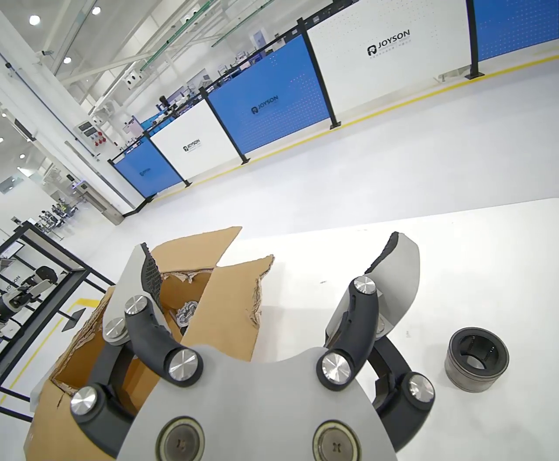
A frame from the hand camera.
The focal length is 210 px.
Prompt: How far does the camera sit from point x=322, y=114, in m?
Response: 2.574

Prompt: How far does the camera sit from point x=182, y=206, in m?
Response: 3.305

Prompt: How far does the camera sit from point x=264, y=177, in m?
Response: 2.586

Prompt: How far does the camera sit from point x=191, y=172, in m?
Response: 3.792

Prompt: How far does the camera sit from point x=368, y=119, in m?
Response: 2.290

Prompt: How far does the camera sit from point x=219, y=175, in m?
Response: 3.561

